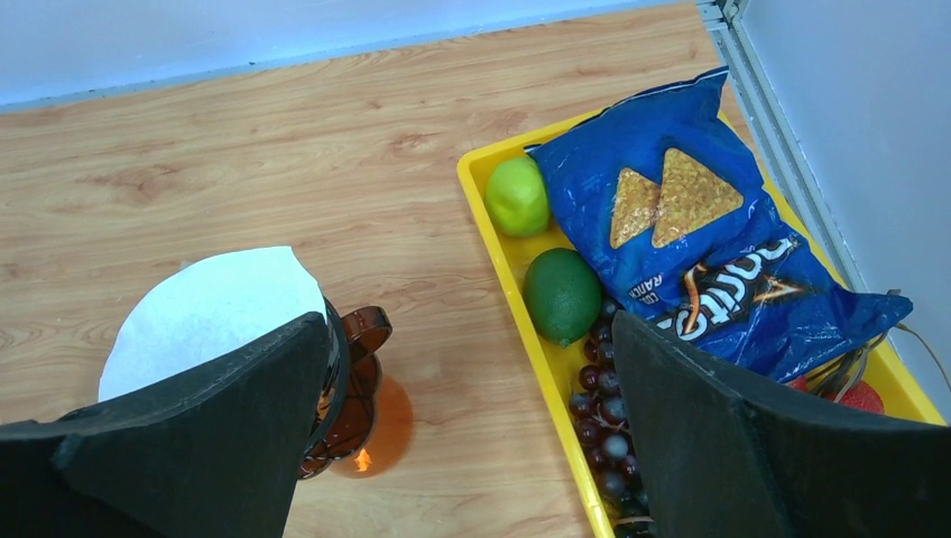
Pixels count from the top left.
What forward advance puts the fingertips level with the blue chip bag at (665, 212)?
About 0.168 m.

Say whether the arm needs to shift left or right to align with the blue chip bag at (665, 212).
Right.

